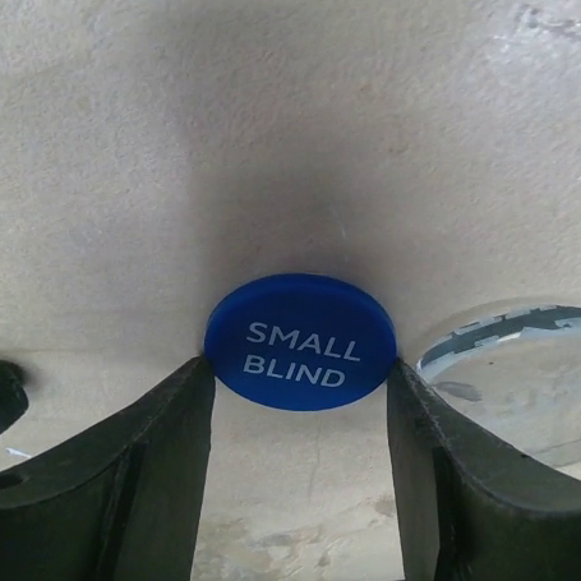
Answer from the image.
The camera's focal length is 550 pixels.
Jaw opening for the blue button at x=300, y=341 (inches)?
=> It's about 1.9 inches across.
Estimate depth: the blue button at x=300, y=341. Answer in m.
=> Around 0.134 metres.
